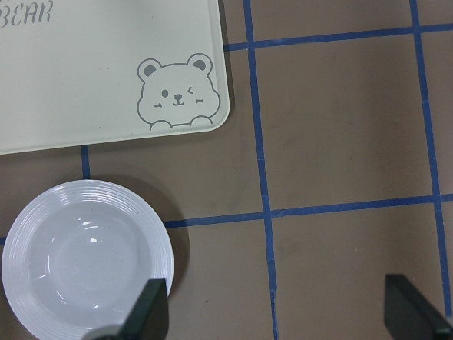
Question: Operator check: the round plate at (81, 255) left or right of TCP?
Answer: Left.

Question: what depth is the round plate at (81, 255) at
No need to be exact.
Answer: About 49 cm.

